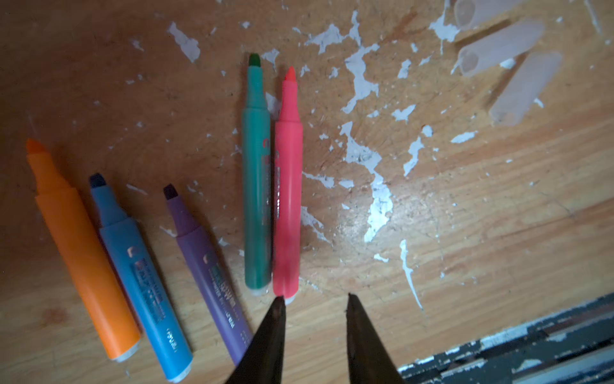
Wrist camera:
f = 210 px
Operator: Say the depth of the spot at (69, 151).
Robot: approximately 0.119 meters
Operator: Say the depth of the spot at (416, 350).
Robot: approximately 0.155 meters
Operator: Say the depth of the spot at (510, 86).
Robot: approximately 0.125 meters
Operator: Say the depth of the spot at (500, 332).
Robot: approximately 0.160 meters
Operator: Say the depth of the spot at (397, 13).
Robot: approximately 0.118 meters
